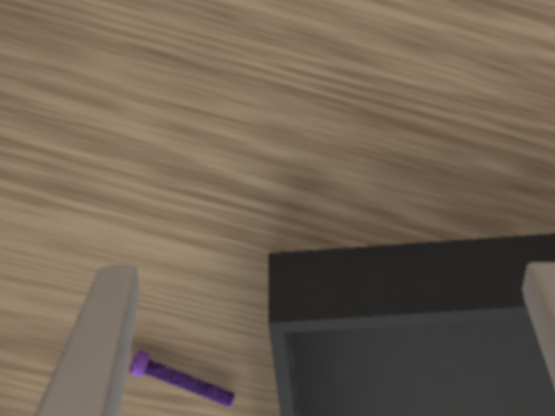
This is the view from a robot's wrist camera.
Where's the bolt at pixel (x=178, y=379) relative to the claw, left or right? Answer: Left.
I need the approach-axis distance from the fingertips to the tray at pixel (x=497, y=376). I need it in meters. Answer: 0.103 meters.
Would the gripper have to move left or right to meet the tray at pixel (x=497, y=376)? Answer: Right.
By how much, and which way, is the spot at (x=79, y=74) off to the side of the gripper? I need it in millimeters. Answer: Left 70 millimeters.
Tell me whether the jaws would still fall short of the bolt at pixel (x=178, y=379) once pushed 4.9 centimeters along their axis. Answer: Yes.
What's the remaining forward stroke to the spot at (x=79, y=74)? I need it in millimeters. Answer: 110 millimeters.
